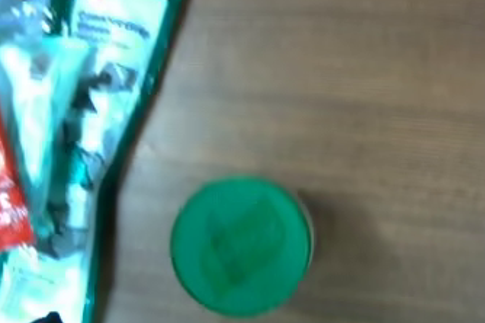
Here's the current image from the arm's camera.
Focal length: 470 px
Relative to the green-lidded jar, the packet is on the left in the image.
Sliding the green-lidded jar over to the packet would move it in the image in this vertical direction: up.
